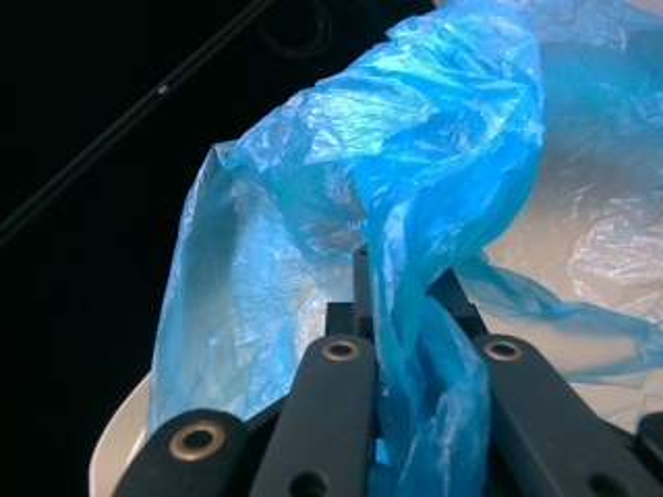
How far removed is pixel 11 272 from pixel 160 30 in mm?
706

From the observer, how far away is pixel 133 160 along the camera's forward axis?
47.79 inches

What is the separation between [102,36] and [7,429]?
1.033m

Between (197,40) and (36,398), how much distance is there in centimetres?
105.3

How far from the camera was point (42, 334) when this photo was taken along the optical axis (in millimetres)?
1199

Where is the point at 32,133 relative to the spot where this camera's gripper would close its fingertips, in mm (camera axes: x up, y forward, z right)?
(273, 960, -705)

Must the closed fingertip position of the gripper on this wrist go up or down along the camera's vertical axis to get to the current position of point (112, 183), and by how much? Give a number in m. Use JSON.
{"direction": "up", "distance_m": 0.177}

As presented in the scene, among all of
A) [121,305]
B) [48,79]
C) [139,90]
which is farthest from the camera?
[121,305]

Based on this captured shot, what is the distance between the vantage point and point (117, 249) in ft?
4.107

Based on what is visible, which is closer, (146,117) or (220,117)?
(146,117)

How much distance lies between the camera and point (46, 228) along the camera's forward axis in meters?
1.141

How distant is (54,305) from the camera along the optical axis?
1.199 metres

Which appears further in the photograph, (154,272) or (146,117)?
(154,272)

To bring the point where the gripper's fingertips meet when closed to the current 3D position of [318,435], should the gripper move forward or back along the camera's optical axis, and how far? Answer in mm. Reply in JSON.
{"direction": "back", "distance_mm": 56}

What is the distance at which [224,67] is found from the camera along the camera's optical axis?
1298 millimetres

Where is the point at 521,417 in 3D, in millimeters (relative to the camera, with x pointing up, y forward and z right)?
(-22, 58, 25)

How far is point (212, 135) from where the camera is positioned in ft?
4.345

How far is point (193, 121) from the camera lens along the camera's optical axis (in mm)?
1282

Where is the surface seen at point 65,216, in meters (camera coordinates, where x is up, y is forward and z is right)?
(0.081, 1.157, -0.664)

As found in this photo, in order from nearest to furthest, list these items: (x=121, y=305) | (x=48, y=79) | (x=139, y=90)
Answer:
(x=48, y=79), (x=139, y=90), (x=121, y=305)

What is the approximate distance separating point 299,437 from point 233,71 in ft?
4.593

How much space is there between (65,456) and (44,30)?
114.0cm

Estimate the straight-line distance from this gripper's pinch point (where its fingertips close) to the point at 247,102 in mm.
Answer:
1358

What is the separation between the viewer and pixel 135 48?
3.779ft

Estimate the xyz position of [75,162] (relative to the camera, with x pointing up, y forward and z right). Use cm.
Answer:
(21.1, 113.1, -62.4)

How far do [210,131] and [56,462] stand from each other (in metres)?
1.049
